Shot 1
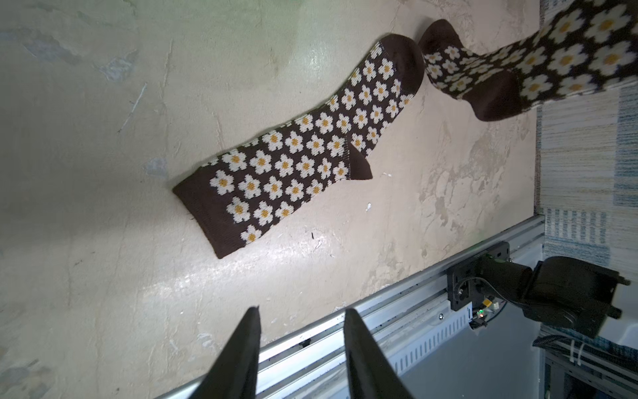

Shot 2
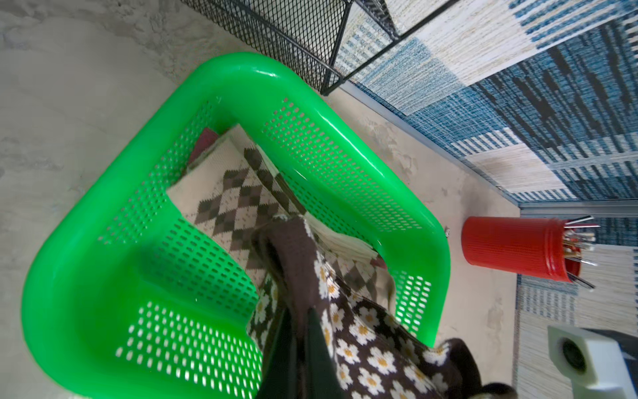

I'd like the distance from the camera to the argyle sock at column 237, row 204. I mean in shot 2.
22.8 centimeters
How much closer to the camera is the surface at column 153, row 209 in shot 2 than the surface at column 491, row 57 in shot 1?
4.1 centimeters
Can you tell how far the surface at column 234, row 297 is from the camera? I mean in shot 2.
25.8 centimeters
